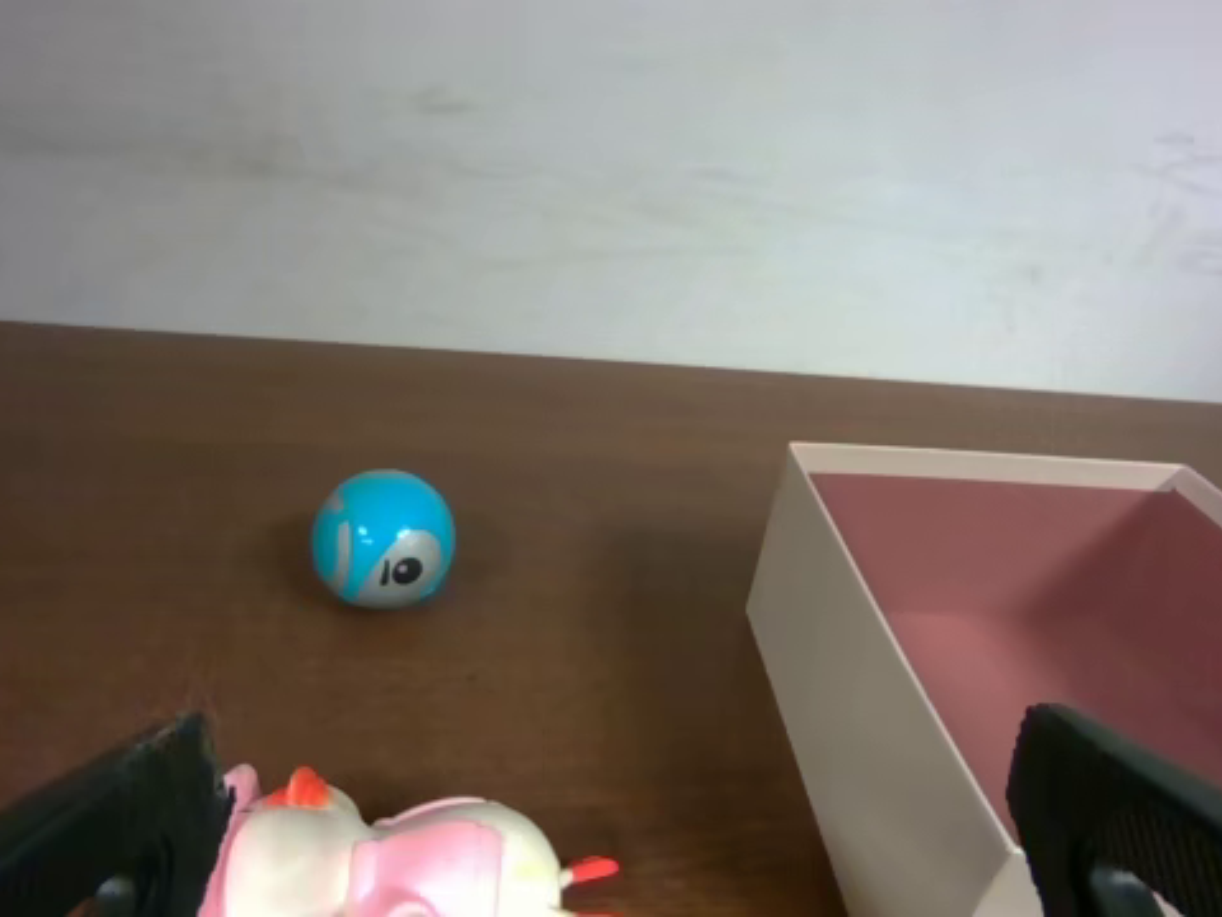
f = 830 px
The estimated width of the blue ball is 5.8 centimeters.
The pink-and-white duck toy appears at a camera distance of 21.1 centimeters.
